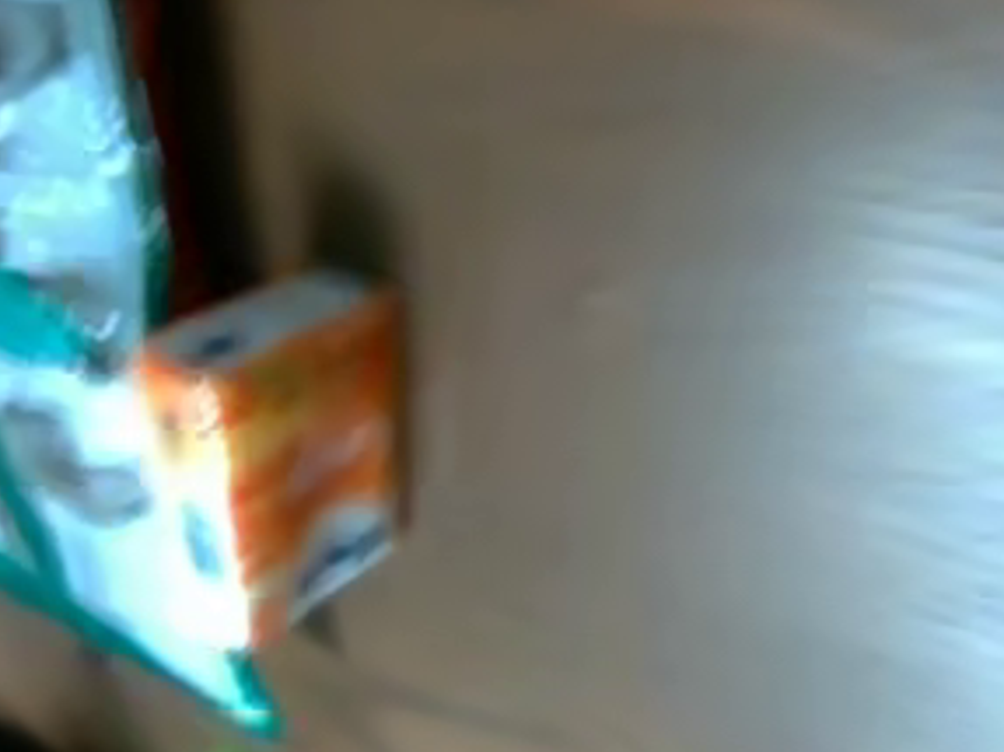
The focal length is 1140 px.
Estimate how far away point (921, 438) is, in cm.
19.5
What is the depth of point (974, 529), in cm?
19.8
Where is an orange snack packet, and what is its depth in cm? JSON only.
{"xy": [267, 372], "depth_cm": 23.6}
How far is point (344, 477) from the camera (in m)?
0.267
